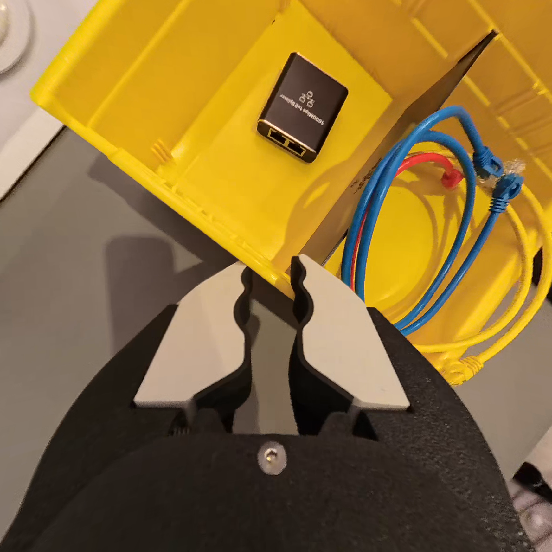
How far does the grey table at 70,270 lie from the point of view of this shot?
1) 19.8 centimetres
2) 9.9 centimetres
3) 14.0 centimetres
1) 19.8 centimetres
Find the distance between the switch at 302,107 and the camera.
1) 30.1 centimetres
2) 47.7 centimetres
3) 19.0 centimetres
4) 12.0 centimetres
3) 19.0 centimetres
The surface at 74,118 is how far from the camera?
1) 11.6 centimetres
2) 6.6 centimetres
1) 11.6 centimetres
the depth at the yellow bin at 155,73?
1) 9.9 centimetres
2) 14.0 centimetres
2) 14.0 centimetres
If I drew a straight line from the grey table at 70,270 to the surface at 270,27, how long would it be?
1) 49.2 centimetres
2) 24.3 centimetres
2) 24.3 centimetres
Depth ordering question: the surface at 378,202 in front of the surface at 270,27 relative to the camera?
1) No
2) Yes
2) Yes
Taking the surface at 481,50 as the closer one, how much farther is the surface at 103,332?
1) 11.6 centimetres
2) 5.4 centimetres
2) 5.4 centimetres
